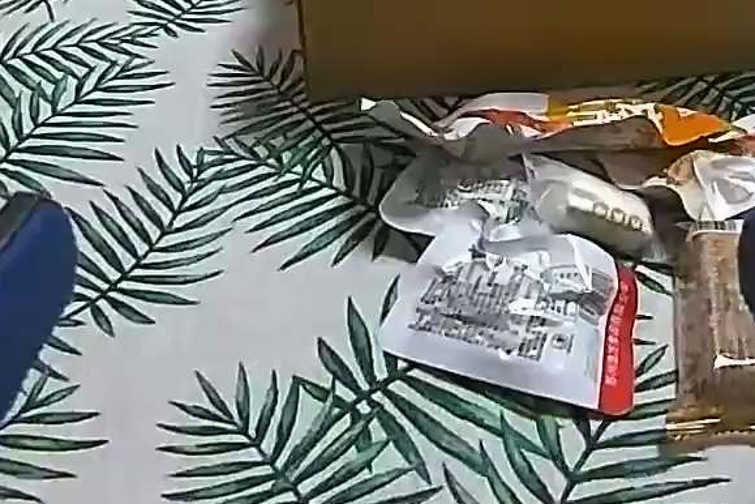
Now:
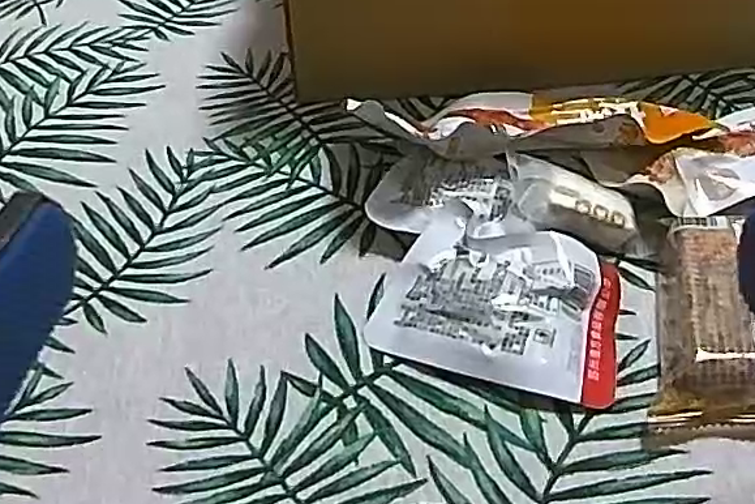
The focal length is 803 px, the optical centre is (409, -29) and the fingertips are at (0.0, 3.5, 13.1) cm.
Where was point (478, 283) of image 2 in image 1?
[495, 287]
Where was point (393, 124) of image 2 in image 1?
[407, 124]
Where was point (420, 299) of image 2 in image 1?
[435, 303]
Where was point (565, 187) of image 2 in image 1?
[582, 189]
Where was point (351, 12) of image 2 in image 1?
[364, 10]
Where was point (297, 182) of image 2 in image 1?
[310, 182]
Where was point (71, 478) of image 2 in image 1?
[77, 483]
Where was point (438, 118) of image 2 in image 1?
[453, 118]
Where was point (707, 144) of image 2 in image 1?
[724, 146]
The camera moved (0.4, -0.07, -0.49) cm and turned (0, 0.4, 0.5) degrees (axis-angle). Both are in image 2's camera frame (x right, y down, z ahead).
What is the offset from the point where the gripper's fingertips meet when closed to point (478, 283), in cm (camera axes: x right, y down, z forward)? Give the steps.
Same point in image 1: (495, 287)
Lens distortion: large, but it has little effect on this depth
Corrected for the turn = (495, 287) rotated by (0, -0.4, -0.5) degrees = (492, 286)
Shift in x = 492 - 478 = 14 px
Pixels from centre = 492 - 409 = 83 px
Depth = (focal length * move right - pixels from centre * move ahead) / shift = (803 * 0.4 - 83 * (-0.49)) / 14 = (321.2 - (-40.67)) / 14 = 361.87 / 14 = 25.8 cm
Right of the camera: about 2.4 cm
Down from the camera: about 10.7 cm
Offset = (right, down, depth) - fingertips = (2.4, 10.7, 25.8) - (0.0, 3.5, 13.1) = (2.4, 7.2, 12.7) cm
Between the fingers? no
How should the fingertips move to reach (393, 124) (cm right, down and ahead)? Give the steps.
Same point in image 1: (407, 124)
Lens distortion: small
Corrected for the turn = (407, 124) rotated by (0, -0.4, -0.5) degrees = (403, 124)
Shift in x = 403 - 393 = 10 px
Pixels from centre = 403 - 409 = -6 px
Depth = (focal length * move right - pixels from centre * move ahead) / shift = (803 * 0.4 - (-6) * (-0.49)) / 10 = (321.2 - 2.94) / 10 = 318.26 / 10 = 31.8 cm
Right of the camera = (x - centre x) * depth / focal length = (393 - 409) * 31.8 / 803 = -0.6 cm
Down from the camera = (y - centre y) * depth / focal length = (124 - (-29)) * 31.8 / 803 = 6.1 cm
Offset = (right, down, depth) - fingertips = (-0.6, 6.1, 31.8) - (0.0, 3.5, 13.1) = (-0.6, 2.6, 18.7) cm
Between the fingers? no
